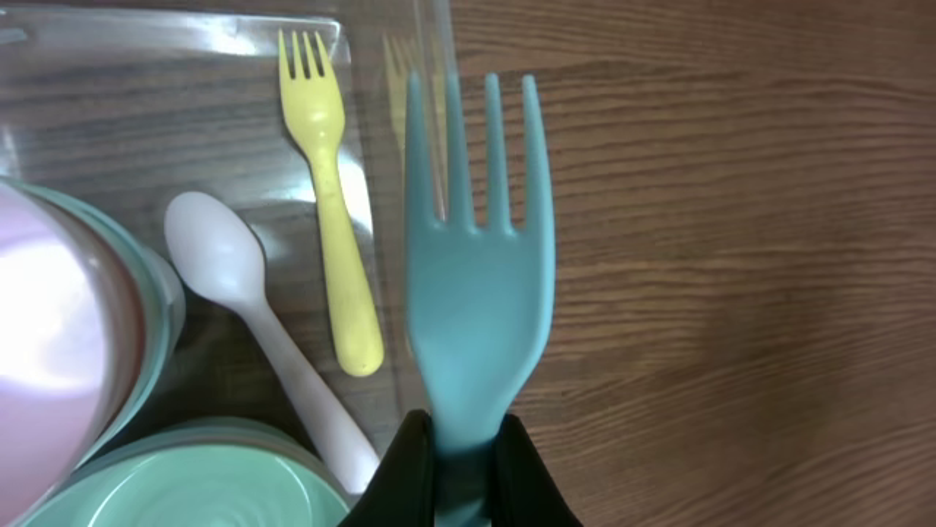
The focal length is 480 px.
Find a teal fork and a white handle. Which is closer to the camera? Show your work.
Teal fork: at (470, 344), depth ≈ 8.7 cm
White handle: at (342, 445), depth ≈ 22.5 cm
Compare the depths: 8.7 < 22.5
Closer: teal fork
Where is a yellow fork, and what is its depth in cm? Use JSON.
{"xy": [310, 95], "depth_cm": 21.0}
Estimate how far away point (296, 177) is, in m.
0.220
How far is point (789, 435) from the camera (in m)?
0.353
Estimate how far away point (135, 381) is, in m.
0.113
